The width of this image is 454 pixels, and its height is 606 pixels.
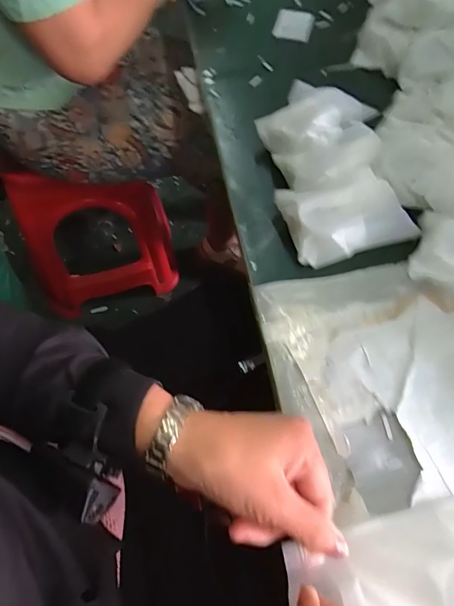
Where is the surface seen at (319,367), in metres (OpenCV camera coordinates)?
(0.079, 0.055, 0.360)

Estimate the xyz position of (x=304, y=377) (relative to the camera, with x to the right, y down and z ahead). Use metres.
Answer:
(0.065, 0.063, 0.354)

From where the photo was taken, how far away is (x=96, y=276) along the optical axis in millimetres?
1079

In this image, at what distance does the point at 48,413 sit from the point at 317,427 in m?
0.203

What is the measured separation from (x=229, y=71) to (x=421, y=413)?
1.570ft

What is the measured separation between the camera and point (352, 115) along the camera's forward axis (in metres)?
0.469

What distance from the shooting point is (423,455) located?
1.073 ft

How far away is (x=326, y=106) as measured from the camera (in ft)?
1.501

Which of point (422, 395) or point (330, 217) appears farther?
point (330, 217)

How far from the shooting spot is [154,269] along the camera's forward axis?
44.48 inches

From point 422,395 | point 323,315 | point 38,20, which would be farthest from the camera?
point 38,20

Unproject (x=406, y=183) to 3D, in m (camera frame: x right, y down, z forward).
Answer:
(0.180, -0.120, 0.422)

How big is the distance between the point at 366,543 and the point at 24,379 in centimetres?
25.1

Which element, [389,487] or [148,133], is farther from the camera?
[148,133]

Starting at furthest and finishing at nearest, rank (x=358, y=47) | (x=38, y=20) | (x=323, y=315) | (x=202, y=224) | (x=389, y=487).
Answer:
(x=202, y=224) > (x=358, y=47) > (x=38, y=20) > (x=323, y=315) > (x=389, y=487)

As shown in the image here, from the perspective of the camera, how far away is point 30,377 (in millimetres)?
282

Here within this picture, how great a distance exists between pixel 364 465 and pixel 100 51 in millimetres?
563

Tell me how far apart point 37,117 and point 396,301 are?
1.976 ft

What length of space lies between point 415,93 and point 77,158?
53.3 centimetres

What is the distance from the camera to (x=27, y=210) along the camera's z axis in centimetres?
87.3

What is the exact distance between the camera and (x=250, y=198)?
45.5 cm

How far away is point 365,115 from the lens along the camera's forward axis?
48.8 cm

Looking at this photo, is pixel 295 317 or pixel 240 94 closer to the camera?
pixel 295 317
